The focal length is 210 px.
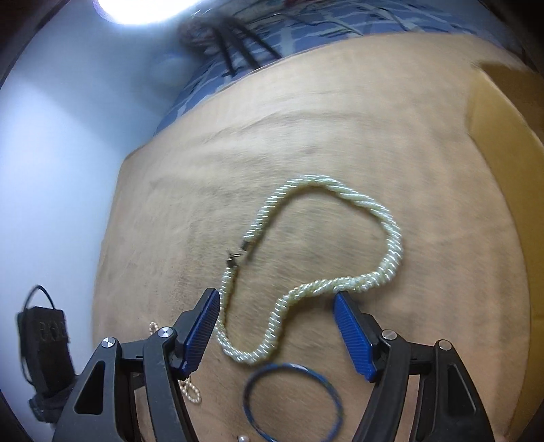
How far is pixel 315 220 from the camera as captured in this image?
134mm

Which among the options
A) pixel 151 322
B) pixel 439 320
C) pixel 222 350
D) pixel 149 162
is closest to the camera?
pixel 439 320

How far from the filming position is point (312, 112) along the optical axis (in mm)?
171

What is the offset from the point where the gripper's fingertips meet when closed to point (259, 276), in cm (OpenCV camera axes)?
(-1.1, -1.0, 1.1)

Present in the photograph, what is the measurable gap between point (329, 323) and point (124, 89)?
2.472 feet

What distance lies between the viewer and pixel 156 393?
4.2cm

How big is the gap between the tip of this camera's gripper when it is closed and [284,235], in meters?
0.040

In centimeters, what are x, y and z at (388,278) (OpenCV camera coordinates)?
(6.2, 2.3, 10.0)

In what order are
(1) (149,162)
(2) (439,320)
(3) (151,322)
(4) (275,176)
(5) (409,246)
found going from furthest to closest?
1. (1) (149,162)
2. (3) (151,322)
3. (4) (275,176)
4. (5) (409,246)
5. (2) (439,320)

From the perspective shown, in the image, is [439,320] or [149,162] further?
[149,162]

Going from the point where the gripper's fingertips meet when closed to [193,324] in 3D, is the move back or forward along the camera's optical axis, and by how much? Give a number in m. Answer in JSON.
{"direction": "back", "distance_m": 0.046}

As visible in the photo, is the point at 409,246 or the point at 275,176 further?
the point at 275,176

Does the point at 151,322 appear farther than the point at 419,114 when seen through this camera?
Yes

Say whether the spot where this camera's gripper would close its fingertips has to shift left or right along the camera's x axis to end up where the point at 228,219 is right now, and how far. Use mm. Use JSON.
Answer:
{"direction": "left", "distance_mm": 39}

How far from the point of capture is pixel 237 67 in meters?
0.361

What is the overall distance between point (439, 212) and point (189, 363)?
0.148m

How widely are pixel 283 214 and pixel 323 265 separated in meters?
0.048

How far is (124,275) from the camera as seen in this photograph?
9.79 inches

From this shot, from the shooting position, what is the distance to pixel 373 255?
10.9cm

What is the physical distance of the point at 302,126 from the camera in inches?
6.69

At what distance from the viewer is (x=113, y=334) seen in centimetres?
22.7

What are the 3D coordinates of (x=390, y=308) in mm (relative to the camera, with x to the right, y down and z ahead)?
(62, 38, 94)

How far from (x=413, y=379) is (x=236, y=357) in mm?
112

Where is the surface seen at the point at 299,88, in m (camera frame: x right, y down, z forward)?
(0.030, -0.169, 0.194)

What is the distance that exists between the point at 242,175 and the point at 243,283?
0.318ft

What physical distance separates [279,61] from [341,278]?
0.327 metres

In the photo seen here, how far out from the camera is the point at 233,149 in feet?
0.680
